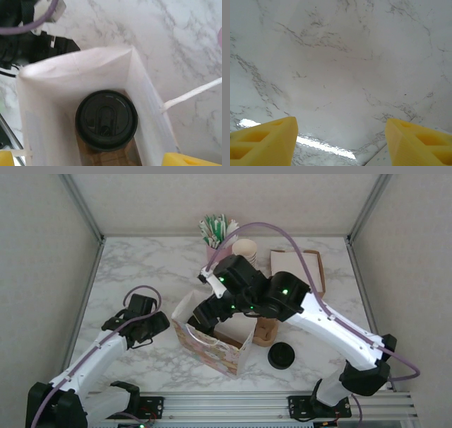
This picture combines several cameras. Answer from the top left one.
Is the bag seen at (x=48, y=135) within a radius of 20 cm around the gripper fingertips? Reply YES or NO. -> YES
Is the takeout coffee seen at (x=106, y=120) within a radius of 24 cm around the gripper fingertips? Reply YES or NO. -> YES
